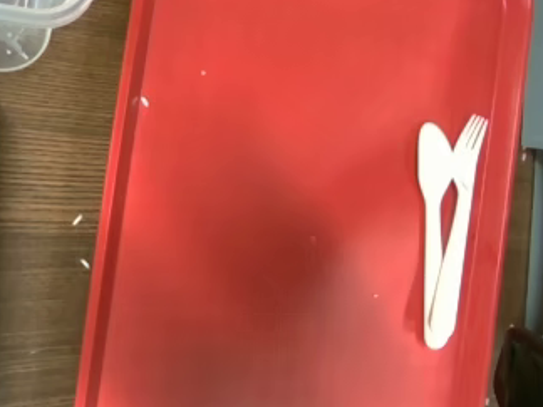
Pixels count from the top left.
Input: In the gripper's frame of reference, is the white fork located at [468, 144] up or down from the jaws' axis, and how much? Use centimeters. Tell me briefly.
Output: It's 9 cm down.
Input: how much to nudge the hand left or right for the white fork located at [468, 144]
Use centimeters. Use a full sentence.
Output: I need to move sideways to line up with the white fork located at [468, 144], and the move is 17 cm to the right.
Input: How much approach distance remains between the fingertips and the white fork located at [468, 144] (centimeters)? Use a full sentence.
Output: Along the gripper's pointing direction, the white fork located at [468, 144] lies ahead of the fingertips by 28 cm.
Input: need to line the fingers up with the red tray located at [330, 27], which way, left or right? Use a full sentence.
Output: Relative to the end effector, the red tray located at [330, 27] falls on the right.
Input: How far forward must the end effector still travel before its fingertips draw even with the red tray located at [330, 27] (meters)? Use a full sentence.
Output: Looking down the gripper's axis, the fingertips are behind the red tray located at [330, 27] by 0.27 m.
